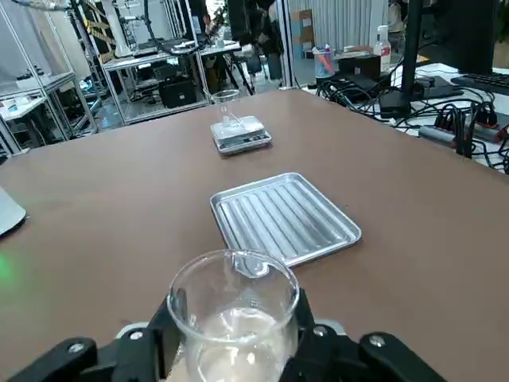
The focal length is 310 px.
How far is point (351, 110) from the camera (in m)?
1.004
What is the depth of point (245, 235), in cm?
51.8
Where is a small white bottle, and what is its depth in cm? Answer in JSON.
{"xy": [382, 47], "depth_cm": 130.7}
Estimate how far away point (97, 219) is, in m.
0.651
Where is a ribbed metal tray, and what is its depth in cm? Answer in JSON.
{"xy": [278, 216], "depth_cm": 54.7}
